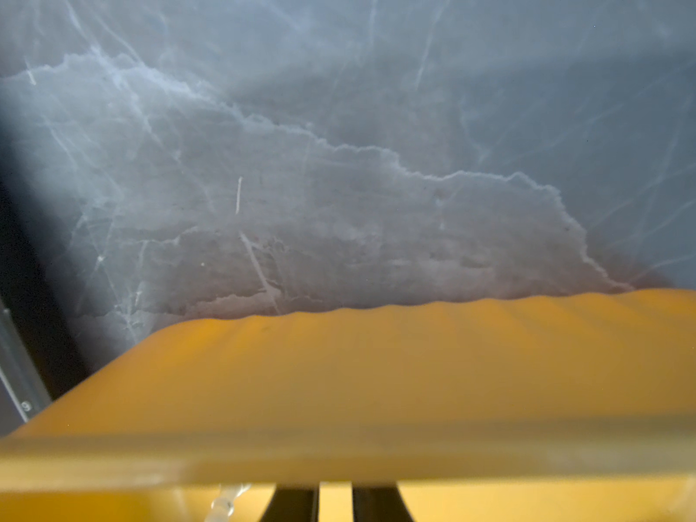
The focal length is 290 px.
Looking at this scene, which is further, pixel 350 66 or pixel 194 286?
pixel 194 286

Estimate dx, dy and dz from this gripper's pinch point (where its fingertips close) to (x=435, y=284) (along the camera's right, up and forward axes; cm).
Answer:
(3.5, 4.1, 0.7)

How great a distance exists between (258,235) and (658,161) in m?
0.125

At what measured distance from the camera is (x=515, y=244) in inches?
3.86

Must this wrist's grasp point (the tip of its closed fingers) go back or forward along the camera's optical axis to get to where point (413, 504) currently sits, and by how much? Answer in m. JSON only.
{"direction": "forward", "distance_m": 0.034}

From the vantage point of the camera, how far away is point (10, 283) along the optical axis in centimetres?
8.5

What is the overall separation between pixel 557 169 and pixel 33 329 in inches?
6.73

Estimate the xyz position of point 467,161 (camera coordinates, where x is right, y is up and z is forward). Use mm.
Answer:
(36, 29, 91)

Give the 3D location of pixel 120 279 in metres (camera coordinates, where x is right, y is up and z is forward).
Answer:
(-0.083, -0.006, 0.103)

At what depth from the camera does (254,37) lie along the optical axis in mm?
81

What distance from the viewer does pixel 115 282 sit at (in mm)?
103

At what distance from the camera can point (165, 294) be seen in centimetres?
10.5

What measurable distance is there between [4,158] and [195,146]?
0.065 meters

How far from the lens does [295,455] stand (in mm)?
41

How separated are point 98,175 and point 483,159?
124 mm

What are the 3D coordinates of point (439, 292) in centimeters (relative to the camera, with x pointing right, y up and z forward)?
(3.1, -1.0, 10.3)

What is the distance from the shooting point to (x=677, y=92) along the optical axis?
0.280 ft

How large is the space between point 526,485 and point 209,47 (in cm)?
18.7

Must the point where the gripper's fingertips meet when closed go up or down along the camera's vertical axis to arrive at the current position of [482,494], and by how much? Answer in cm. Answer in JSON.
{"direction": "down", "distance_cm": 4.2}

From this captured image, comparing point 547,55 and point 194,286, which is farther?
point 194,286

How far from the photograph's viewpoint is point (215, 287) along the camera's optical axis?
0.104 meters

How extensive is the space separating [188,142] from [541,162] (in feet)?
0.359

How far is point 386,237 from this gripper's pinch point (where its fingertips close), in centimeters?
5.8

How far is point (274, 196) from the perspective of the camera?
95 millimetres
